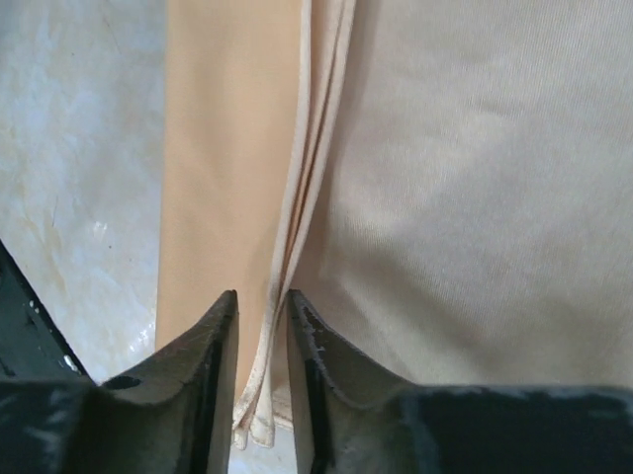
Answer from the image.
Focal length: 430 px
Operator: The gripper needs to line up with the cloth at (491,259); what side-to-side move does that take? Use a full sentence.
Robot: The lateral move that lines the hand up with the cloth at (491,259) is 7.0 cm to the right.
